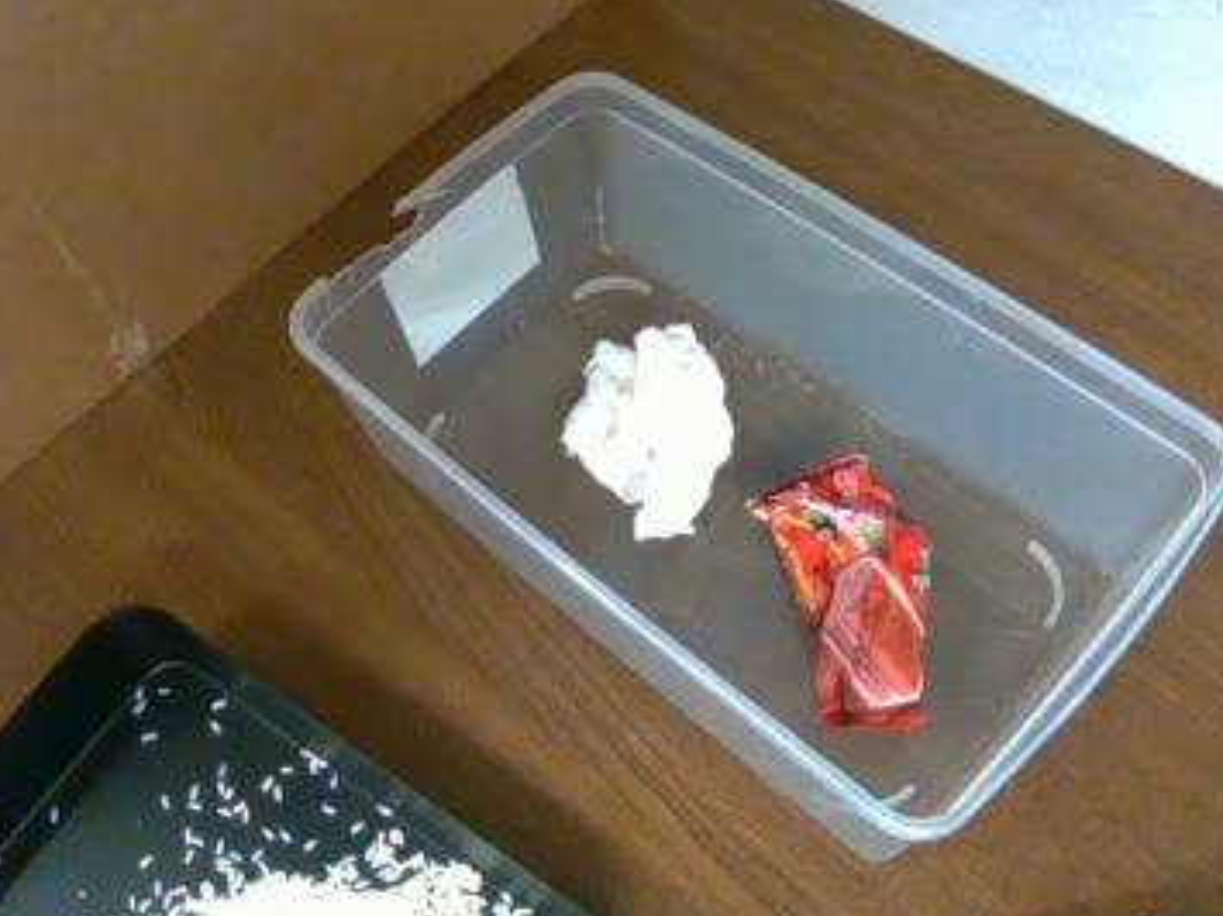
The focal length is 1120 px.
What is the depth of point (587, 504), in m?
0.500
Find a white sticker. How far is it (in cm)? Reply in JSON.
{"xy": [477, 253], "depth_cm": 50.7}
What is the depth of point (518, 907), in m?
0.421
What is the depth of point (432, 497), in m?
0.511
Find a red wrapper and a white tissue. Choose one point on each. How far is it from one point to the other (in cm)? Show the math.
Red wrapper: pixel (849, 545), depth ≈ 44.1 cm
White tissue: pixel (652, 425), depth ≈ 48.4 cm
Difference in the image plane ≈ 9.2 cm
Depth difference = 48.4 - 44.1 = 4.3 cm
Total distance = sqrt(difference in the image plane^2 + depth difference^2) = sqrt(9.2^2 + 4.3^2) = 10.2 cm
